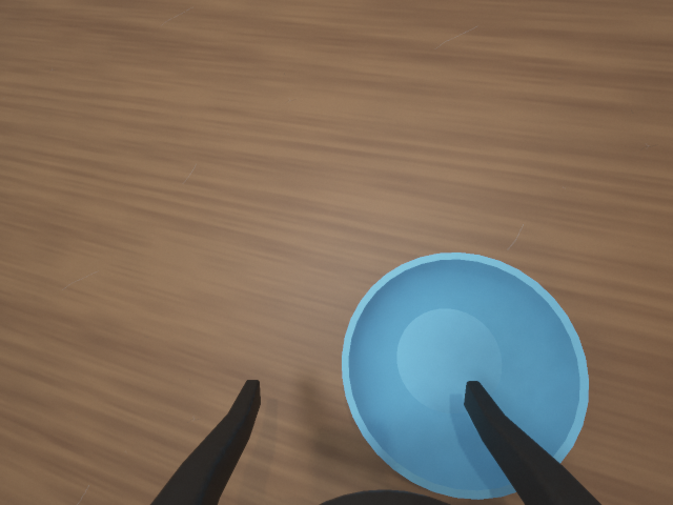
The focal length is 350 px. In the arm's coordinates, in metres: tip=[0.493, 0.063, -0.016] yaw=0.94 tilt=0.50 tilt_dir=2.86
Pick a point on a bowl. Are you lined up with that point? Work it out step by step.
Bowl: pixel (453, 344)
Where the gripper would land: (367, 384)
Offset right in the picture ≈ 0.041 m
Offset up in the picture ≈ 0.017 m
Picture right, in the arm's axes = (cos(yaw), sin(yaw)) = (cos(0.94), sin(0.94)) = (0.590, 0.808)
Picture up, in the arm's axes = (-sin(yaw), cos(yaw)) = (-0.808, 0.590)
Move = offset right × picture right + offset up × picture up = 0.041 × (0.590, 0.808) + 0.017 × (-0.808, 0.590) = (0.010, 0.043) m
New position = tip + move = (0.493, 0.063) + (0.010, 0.043) = (0.503, 0.106) m
Distance to move = √(0.010² + 0.043²) = 0.044 m
Lined up (within 0.02 m)? 0.044 ≥ 0.02, so no
